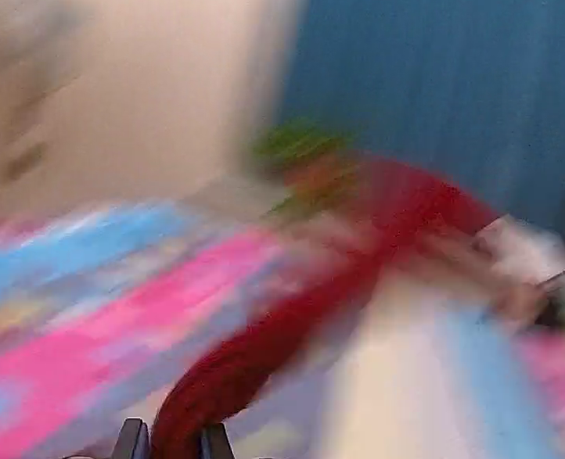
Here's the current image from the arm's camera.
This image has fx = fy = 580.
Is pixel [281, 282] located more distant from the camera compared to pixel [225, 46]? No
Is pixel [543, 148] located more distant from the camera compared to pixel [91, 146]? Yes
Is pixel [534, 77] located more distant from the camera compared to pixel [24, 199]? Yes
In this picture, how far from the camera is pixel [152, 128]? The camera is separated from pixel [152, 128] by 1.92 m.
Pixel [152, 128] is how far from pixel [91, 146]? The distance from pixel [91, 146] to pixel [152, 128] is 0.22 m.
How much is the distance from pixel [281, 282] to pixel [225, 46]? The distance of pixel [281, 282] from pixel [225, 46] is about 1.04 m.
